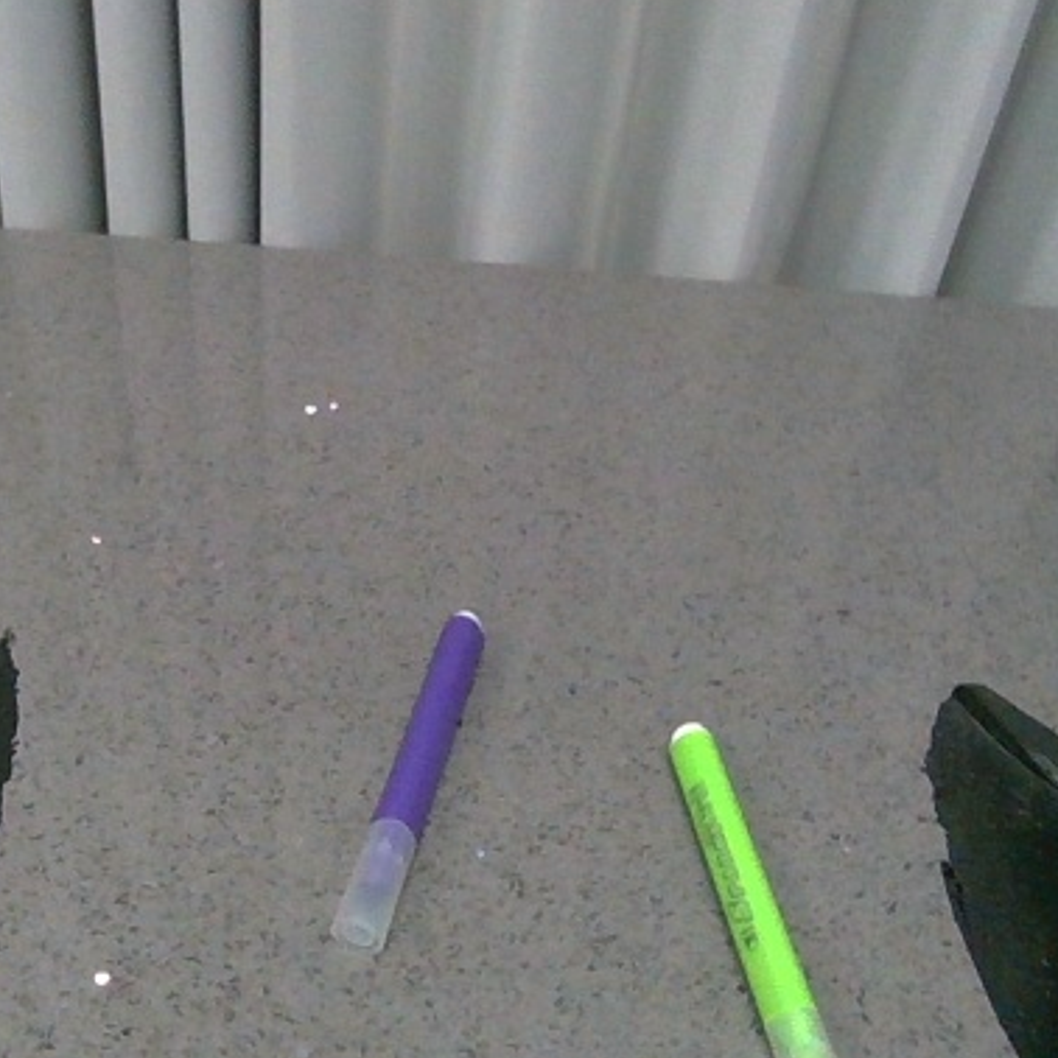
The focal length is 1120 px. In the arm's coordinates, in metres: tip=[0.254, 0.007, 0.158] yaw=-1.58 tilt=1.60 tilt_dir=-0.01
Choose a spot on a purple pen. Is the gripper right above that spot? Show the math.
Purple pen: at (418, 776)
Going straight down, the gripper lands: below the picture
Gap right in the picture ≈ 0.010 m
Gap up in the picture ≈ 0.181 m
Picture right, in the arm's axes = (cos(yaw), sin(yaw)) = (cos(-1.58), sin(-1.58)) = (-0.009, -1.000)
Picture up, in the arm's axes = (-sin(yaw), cos(yaw)) = (1.000, -0.009)
Move = gap right × picture right + gap up × picture up = 0.010 × (-0.009, -1.000) + 0.181 × (1.000, -0.009) = (0.181, -0.012) m
Target = tip + move = (0.254, 0.007) + (0.181, -0.012) = (0.435, -0.005) m
Length of the move = √(0.181² + (-0.012)²) = 0.181 m
Lined up (within 0.02 m)? 0.181 ≥ 0.02, so no
